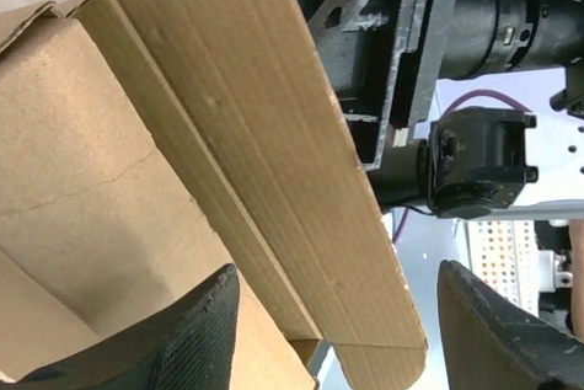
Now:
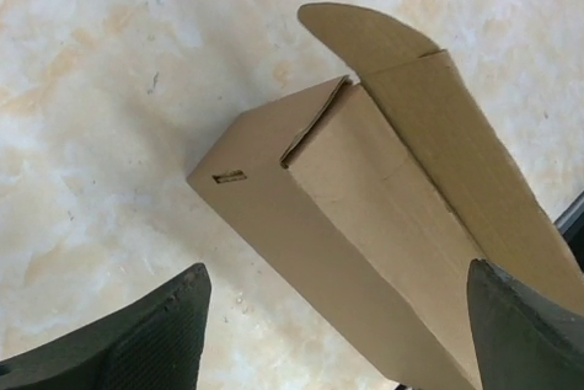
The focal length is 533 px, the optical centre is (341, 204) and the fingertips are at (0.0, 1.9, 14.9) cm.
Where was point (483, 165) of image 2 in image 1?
[293, 108]
